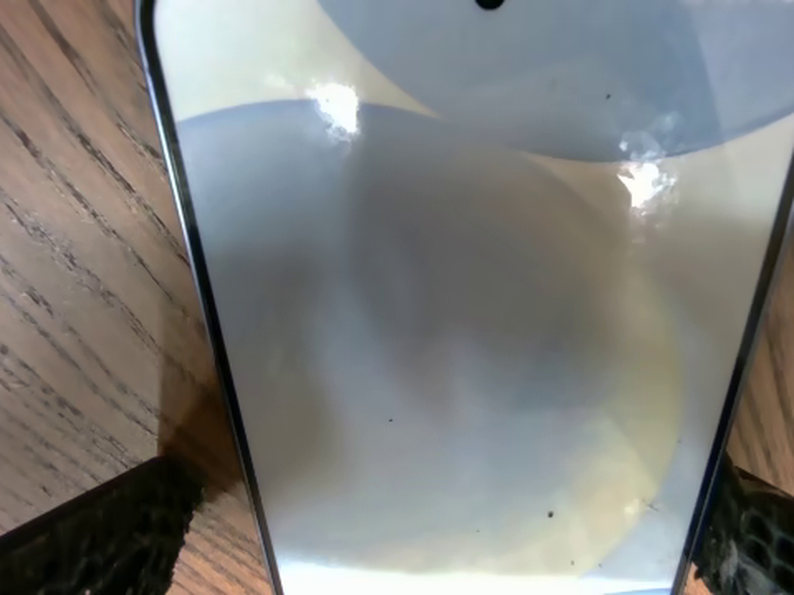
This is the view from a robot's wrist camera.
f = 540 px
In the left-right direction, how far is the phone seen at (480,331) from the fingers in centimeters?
Right 0.6 cm
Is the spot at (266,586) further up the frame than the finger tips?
No
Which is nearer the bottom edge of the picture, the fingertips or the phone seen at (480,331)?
The fingertips
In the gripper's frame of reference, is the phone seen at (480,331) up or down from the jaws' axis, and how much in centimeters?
Up 3.2 cm
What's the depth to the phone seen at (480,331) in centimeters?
8.1 cm
